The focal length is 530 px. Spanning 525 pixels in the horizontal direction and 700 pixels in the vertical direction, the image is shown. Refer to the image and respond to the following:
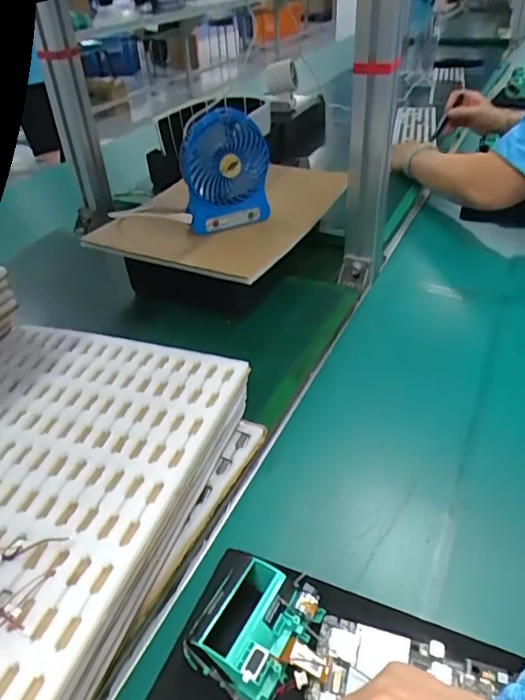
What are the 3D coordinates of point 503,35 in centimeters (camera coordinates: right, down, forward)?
(96.6, -126.4, 213.2)

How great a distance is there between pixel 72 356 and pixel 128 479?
0.511ft

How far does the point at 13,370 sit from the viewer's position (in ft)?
1.485

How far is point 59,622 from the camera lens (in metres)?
0.284

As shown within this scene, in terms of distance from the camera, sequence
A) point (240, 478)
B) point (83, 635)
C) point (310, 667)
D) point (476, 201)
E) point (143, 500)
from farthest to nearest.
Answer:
point (476, 201)
point (240, 478)
point (143, 500)
point (310, 667)
point (83, 635)

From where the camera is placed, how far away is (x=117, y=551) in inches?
12.42

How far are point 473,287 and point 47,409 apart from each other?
1.823 feet

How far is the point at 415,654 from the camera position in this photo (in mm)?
325

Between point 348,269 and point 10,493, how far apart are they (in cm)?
46.5

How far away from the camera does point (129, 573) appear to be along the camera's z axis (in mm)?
309

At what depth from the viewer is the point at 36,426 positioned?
1.312ft

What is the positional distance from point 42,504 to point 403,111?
126.5 centimetres

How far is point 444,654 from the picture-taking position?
32.1 centimetres

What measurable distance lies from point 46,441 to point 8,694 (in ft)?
0.547

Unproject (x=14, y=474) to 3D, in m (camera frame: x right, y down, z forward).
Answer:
(-0.170, 0.086, 0.364)

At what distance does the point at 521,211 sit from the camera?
0.769 metres

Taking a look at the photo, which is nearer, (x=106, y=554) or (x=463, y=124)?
(x=106, y=554)

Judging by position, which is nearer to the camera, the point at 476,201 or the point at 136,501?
the point at 136,501

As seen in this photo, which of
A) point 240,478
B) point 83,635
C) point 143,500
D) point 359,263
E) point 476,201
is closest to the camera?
point 83,635

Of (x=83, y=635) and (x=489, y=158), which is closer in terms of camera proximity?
(x=83, y=635)

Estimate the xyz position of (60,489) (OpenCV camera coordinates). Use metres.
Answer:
(-0.134, 0.092, 0.353)

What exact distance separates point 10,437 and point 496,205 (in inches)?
27.89

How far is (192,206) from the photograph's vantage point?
2.061 ft
